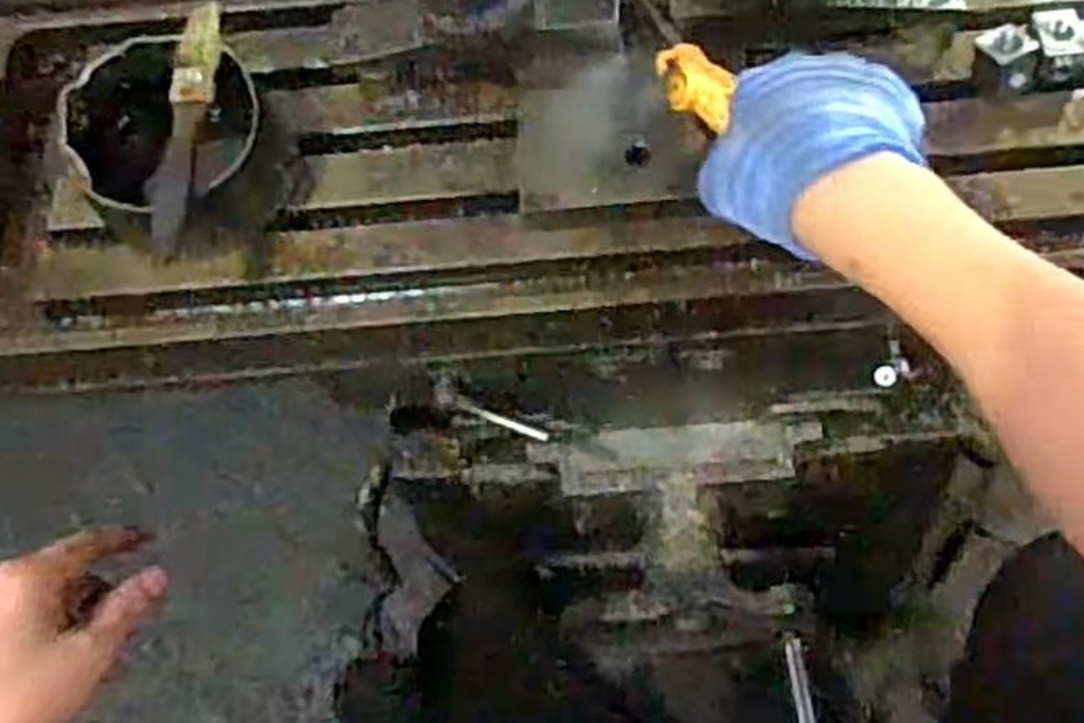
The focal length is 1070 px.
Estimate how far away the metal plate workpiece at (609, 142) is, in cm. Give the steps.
Edges: (516, 139), (701, 139)
Physical size ≈ 10.0 cm
Apparent size = 701 - 516 = 185 px
Depth = focal length · physical size / apparent size = 1070 · 10.0 / 185 = 57.8 cm
